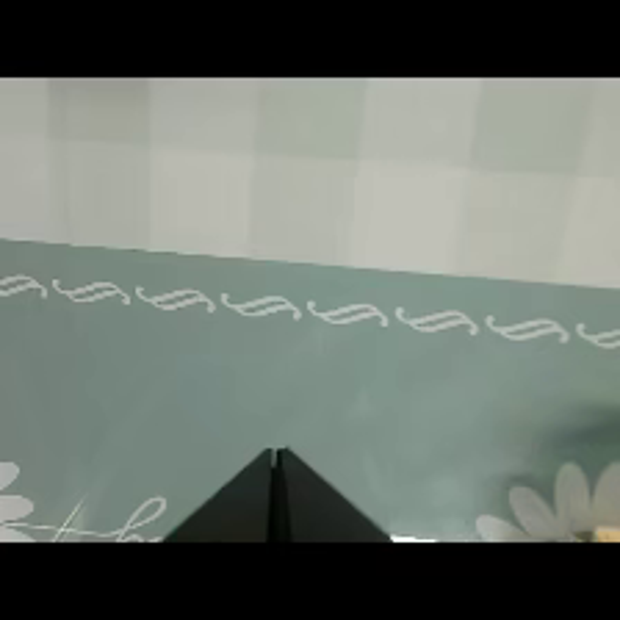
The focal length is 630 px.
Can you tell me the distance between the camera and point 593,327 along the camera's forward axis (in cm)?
25.6

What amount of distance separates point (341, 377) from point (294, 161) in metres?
0.091

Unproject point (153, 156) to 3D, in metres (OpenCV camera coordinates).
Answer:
(-0.046, -0.075, 0.253)

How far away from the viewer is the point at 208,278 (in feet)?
0.869

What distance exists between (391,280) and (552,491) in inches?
4.49

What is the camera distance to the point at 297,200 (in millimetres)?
253

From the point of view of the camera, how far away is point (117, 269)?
0.267 m

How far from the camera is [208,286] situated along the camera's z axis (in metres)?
0.266

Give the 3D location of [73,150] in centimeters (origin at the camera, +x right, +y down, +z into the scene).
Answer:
(-7.8, -7.8, 25.5)

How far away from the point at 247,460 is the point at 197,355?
0.053 metres

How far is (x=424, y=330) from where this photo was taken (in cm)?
26.2

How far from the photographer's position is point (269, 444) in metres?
0.281

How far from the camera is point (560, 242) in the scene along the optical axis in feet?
0.815

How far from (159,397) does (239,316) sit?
52 mm

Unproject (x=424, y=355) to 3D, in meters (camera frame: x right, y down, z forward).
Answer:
(0.065, 0.004, 0.265)

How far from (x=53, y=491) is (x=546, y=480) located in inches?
8.71

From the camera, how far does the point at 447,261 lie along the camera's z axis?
0.254 m

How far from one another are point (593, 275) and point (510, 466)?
86mm
